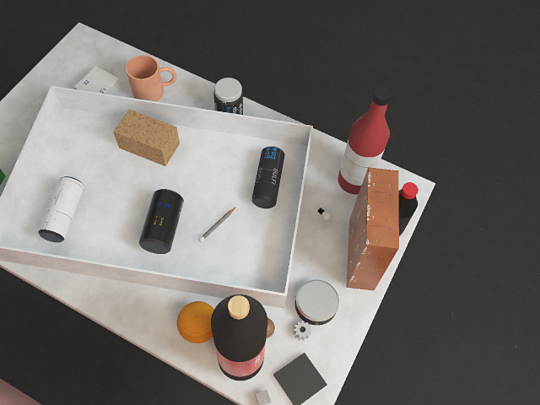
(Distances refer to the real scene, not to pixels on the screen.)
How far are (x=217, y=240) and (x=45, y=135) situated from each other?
0.471m

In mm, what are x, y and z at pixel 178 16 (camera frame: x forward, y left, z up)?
(2415, 396, 804)

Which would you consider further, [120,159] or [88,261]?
[120,159]

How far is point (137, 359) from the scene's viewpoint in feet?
5.625

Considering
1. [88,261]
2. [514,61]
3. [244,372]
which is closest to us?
[244,372]

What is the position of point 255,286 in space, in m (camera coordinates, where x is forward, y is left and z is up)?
(1.131, 0.030, -0.170)

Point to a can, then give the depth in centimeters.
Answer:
(61,209), 114.1 centimeters

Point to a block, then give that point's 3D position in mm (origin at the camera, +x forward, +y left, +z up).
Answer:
(263, 397), at (1010, 11, -353)

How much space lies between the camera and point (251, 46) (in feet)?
7.696

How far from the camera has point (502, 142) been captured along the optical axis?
2.156 metres

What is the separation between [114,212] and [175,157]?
18.6 centimetres

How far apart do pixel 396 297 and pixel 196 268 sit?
91.5cm

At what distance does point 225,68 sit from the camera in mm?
2283

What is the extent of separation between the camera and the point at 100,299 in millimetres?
1110

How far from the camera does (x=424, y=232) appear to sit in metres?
1.957

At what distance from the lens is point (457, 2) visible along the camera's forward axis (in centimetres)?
251.9

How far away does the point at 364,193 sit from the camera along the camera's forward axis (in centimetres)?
102.9

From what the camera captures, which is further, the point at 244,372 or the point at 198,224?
the point at 198,224

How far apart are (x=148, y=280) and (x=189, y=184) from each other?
247mm
